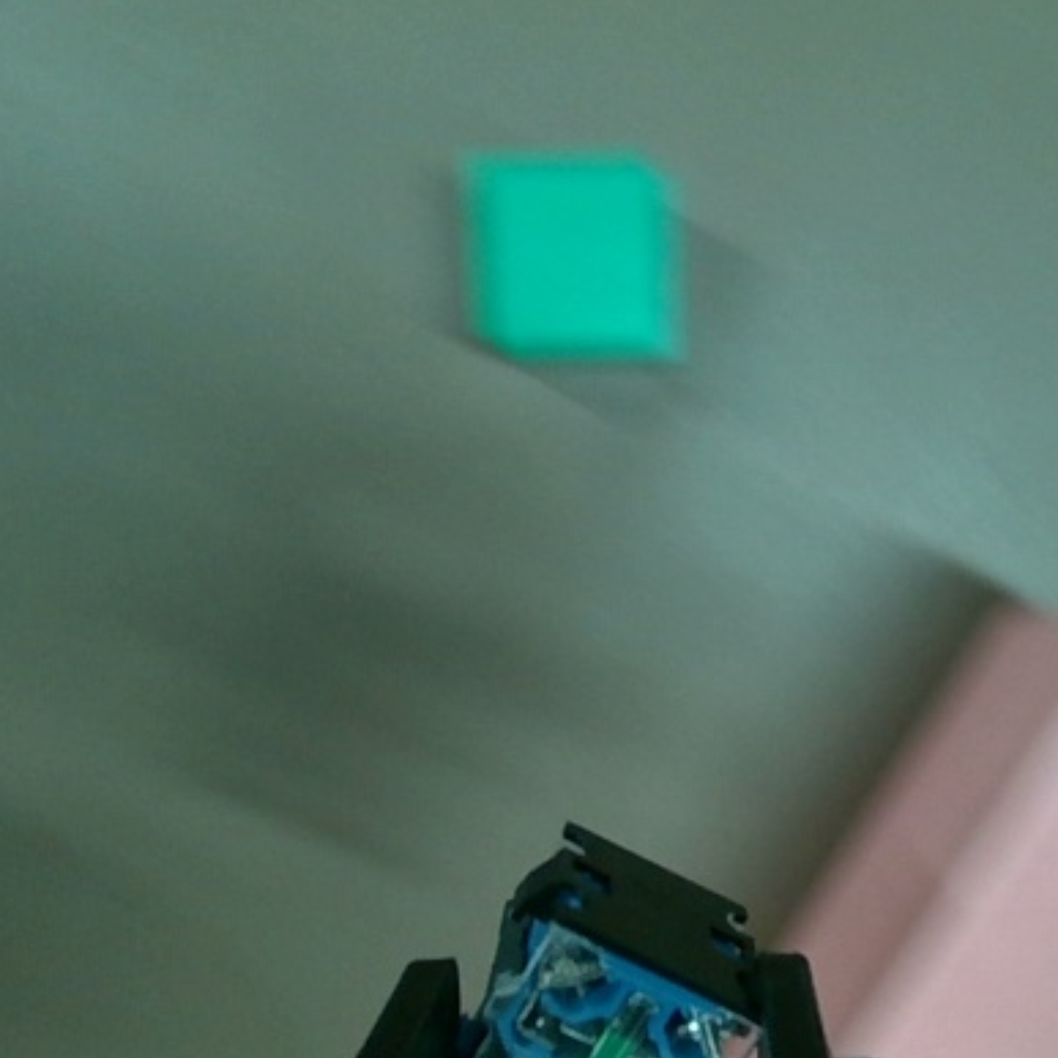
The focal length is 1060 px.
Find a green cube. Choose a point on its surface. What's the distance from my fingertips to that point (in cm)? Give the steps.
Where the fingertips would meet: pixel (606, 1010), depth: about 16.4 cm
Green cube: pixel (575, 244), depth: about 28.2 cm
Forward = object depth - fingertip depth = 28.2 - 16.4 = 11.8 cm
Right of the fingertips: about -1.6 cm
Down from the fingertips: about -16.1 cm
Straight-line distance = sqrt(forward^2 + right^2 + down^2) = sqrt(11.8^2 + (-1.6)^2 + (-16.1)^2) = 20.0 cm
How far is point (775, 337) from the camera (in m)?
0.33
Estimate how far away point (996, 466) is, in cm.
34.3
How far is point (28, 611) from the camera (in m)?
0.34
